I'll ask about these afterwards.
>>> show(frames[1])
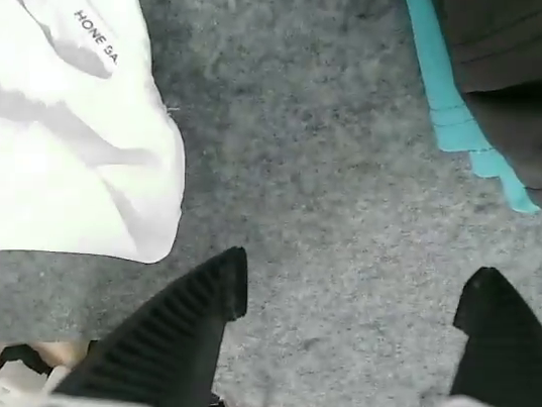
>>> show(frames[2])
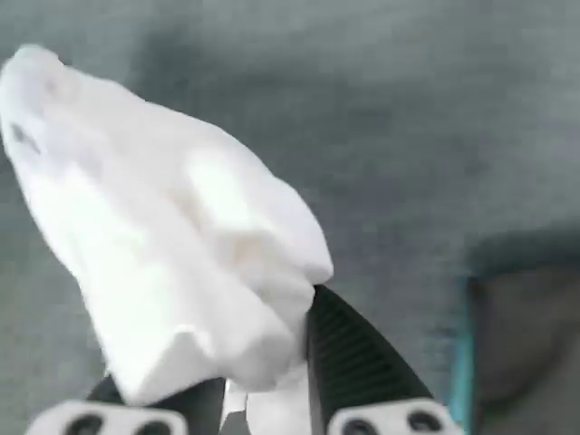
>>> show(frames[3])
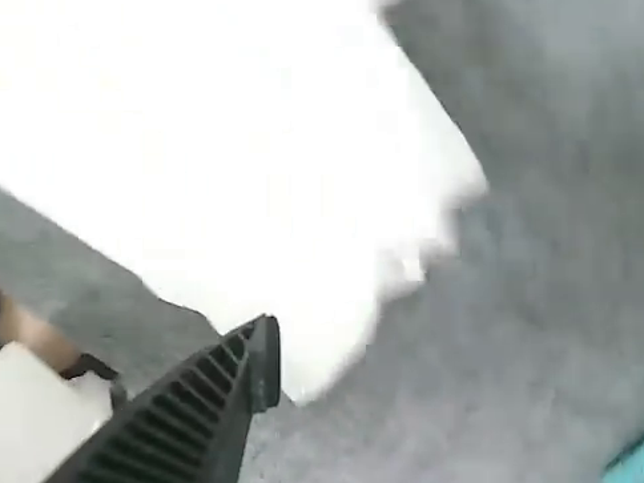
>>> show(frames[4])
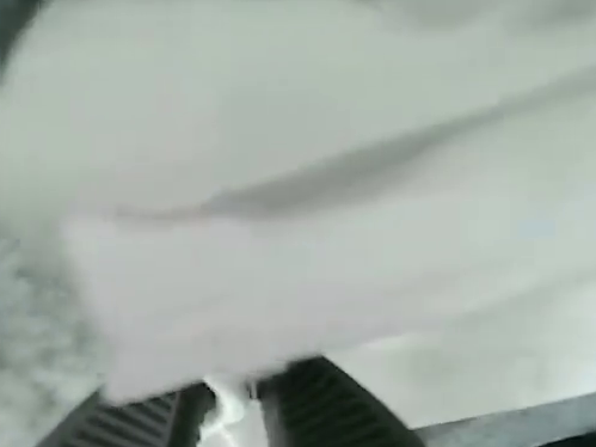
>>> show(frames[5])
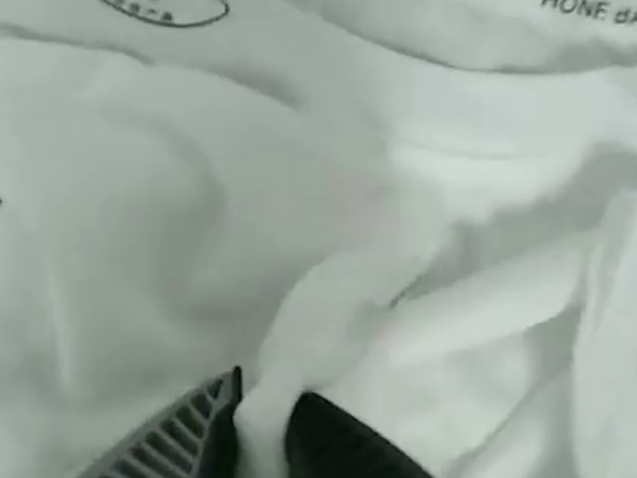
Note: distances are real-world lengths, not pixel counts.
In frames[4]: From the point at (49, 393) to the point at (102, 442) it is three centimetres.
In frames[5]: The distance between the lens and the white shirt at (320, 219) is sixteen centimetres.
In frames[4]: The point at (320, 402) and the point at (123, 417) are four centimetres apart.
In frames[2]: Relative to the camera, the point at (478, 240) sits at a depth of twenty-six centimetres.
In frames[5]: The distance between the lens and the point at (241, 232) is fifteen centimetres.
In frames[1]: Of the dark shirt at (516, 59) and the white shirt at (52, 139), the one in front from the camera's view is the dark shirt.
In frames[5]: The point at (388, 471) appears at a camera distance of eleven centimetres.
